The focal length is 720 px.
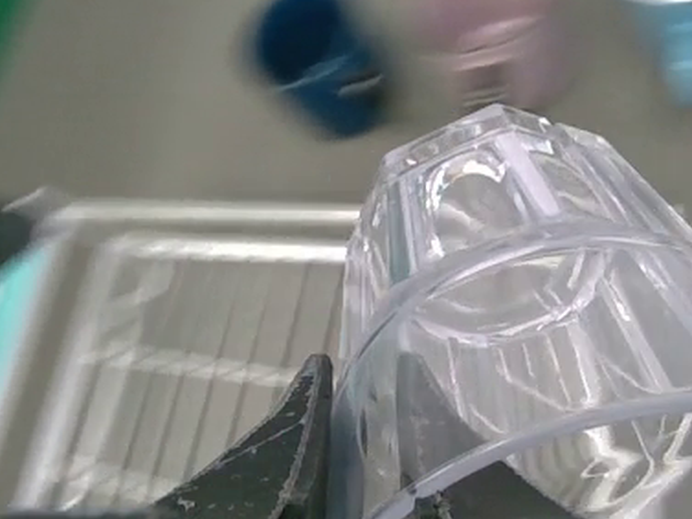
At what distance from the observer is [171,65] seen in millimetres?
668

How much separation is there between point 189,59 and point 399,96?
22.1cm

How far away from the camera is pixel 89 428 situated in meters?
0.561

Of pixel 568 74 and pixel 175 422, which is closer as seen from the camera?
pixel 568 74

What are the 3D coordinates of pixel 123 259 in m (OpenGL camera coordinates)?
(-0.183, 0.000, -0.609)

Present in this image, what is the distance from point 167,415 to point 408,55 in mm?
326

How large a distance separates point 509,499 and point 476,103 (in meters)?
0.424

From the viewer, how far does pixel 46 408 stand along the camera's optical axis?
1.928ft

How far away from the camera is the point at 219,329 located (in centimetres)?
54.1

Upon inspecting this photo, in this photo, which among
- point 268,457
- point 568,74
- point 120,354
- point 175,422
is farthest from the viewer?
point 120,354

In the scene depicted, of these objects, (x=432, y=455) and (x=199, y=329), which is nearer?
(x=432, y=455)

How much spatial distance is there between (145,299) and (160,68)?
0.227 meters

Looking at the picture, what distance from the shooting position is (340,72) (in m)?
0.487

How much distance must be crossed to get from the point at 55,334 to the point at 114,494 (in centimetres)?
15.5

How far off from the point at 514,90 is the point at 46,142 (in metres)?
0.462

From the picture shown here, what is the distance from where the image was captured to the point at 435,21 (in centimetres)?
49.5

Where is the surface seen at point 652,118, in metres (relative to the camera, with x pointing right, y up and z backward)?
(0.198, 0.091, -0.455)

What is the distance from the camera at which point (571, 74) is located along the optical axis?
0.491m

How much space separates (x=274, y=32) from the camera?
0.537 metres

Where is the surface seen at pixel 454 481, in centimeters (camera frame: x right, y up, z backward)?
(1.3, -2.6, -8.4)

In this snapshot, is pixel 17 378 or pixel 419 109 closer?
pixel 419 109

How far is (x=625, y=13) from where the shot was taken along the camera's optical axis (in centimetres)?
49.0

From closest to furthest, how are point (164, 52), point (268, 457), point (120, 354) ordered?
point (268, 457)
point (120, 354)
point (164, 52)
